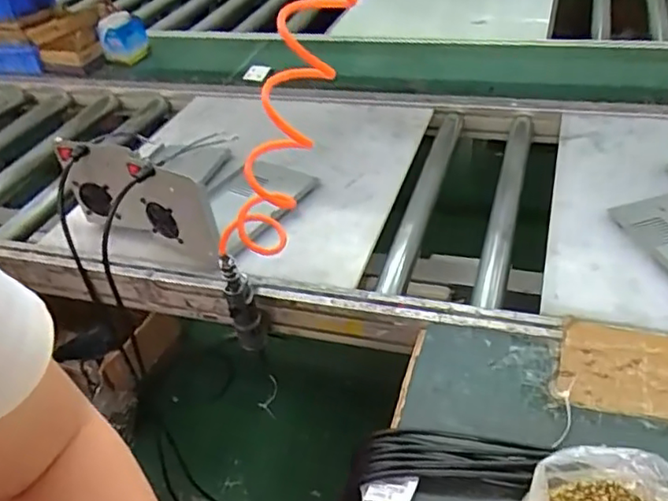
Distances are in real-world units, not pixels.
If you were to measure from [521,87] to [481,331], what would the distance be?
76.5 cm

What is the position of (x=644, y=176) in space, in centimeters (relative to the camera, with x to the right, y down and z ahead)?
(54.1, -12.9, 104.6)

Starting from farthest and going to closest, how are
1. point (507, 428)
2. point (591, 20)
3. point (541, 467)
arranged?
point (591, 20) > point (507, 428) > point (541, 467)

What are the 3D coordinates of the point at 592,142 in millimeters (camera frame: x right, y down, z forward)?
(484, -202, 1129)

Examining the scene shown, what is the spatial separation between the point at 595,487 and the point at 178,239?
0.71 metres

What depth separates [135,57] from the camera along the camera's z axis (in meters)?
1.62

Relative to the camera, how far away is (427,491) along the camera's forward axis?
0.66 meters

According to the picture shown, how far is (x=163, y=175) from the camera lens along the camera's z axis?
906mm

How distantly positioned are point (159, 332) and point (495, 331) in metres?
1.19

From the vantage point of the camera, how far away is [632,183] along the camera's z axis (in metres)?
1.02

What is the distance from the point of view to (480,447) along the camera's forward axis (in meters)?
0.68

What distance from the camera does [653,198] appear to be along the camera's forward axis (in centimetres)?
99.2

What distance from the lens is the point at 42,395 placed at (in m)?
0.37

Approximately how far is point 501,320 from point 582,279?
13.9cm

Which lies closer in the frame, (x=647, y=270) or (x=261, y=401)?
(x=647, y=270)

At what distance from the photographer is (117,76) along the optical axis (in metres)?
1.62

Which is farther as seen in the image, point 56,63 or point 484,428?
point 56,63

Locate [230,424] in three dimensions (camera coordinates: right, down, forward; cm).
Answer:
(-27.6, 46.7, 166.7)

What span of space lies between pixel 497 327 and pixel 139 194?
583 millimetres

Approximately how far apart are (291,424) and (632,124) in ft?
3.55

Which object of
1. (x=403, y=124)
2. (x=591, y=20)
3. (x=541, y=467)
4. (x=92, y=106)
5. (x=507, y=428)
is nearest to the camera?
(x=541, y=467)

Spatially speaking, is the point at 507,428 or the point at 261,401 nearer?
the point at 507,428

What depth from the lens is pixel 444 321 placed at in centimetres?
84.8
